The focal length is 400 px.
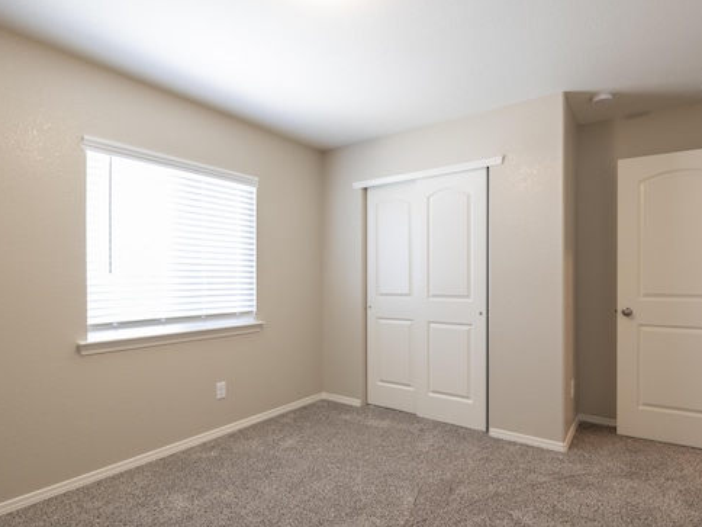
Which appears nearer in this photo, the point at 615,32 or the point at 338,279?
the point at 615,32

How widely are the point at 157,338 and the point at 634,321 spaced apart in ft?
11.1

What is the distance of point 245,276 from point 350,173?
1.38 m

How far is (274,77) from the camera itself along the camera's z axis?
2.63m

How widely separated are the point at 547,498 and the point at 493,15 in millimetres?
2463

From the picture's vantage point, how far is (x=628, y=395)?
282 centimetres

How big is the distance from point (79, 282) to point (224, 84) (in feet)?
4.97

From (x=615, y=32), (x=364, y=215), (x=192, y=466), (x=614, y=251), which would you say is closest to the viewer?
(x=615, y=32)

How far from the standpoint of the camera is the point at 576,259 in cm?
321

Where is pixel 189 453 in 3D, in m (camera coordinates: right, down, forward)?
(-1.09, 1.30, 2.75)

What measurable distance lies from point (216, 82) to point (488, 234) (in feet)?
7.11

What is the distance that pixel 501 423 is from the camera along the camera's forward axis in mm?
2869

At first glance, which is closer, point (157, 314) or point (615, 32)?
point (615, 32)

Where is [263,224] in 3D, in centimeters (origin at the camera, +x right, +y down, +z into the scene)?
(-74, -33, 350)

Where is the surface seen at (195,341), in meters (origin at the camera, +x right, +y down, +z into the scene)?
(-1.12, 0.57, 2.95)

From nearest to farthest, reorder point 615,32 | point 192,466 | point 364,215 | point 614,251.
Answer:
1. point 615,32
2. point 192,466
3. point 614,251
4. point 364,215

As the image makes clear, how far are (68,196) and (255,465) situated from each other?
194 cm

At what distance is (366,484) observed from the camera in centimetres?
224

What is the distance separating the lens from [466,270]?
3.15 metres

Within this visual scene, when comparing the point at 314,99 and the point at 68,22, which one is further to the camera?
the point at 314,99

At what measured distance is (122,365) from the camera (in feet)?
8.40

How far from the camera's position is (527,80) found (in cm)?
254

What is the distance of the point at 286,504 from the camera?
207 centimetres
